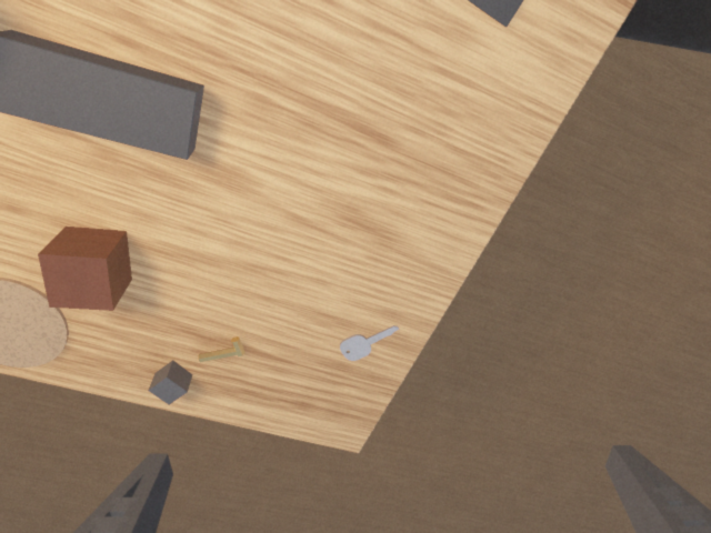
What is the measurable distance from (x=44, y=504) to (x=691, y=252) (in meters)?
2.401

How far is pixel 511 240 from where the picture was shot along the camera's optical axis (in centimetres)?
141.7

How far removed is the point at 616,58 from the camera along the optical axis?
118.4 centimetres

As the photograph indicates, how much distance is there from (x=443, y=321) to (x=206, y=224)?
123.2cm

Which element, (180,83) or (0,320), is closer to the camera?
(180,83)

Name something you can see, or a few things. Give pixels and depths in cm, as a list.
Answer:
- block (98, 96): 31.9 cm
- cube (86, 268): 35.9 cm
- coaster (29, 325): 43.0 cm
- hex key (223, 352): 45.9 cm

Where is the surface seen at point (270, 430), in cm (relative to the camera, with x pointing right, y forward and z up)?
(-9.1, 52.4, -17.6)

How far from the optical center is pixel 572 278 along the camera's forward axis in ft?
4.925

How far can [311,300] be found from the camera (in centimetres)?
44.5

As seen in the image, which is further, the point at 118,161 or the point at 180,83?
the point at 118,161

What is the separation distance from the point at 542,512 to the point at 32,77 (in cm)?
237.8

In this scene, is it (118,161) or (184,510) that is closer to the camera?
(118,161)

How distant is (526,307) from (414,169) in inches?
49.98

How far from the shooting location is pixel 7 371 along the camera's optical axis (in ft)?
1.503

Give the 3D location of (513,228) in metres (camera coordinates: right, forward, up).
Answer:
(0.452, 1.397, 0.109)

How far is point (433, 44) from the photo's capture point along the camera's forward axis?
1.132 ft

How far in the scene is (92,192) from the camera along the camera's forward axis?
37.9 cm

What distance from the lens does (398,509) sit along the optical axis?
2017mm
